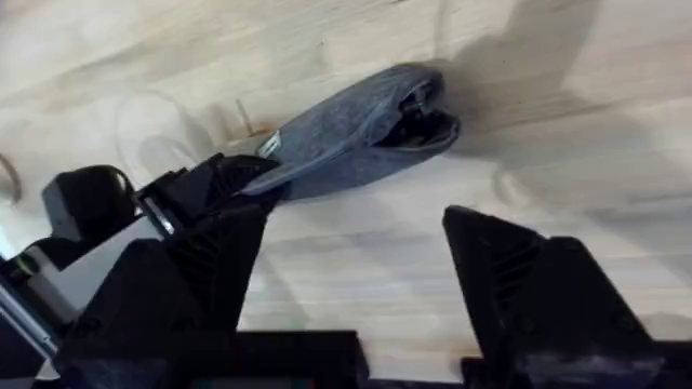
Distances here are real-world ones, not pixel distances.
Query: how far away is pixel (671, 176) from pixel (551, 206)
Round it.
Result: about 4 inches
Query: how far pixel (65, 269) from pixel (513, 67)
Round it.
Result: about 16 inches
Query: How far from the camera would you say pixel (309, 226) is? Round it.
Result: about 19 inches
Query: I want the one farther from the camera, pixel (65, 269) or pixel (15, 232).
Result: pixel (15, 232)
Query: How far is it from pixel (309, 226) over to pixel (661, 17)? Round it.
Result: about 15 inches
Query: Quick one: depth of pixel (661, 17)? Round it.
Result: about 12 inches
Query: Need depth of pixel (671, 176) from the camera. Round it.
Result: about 13 inches
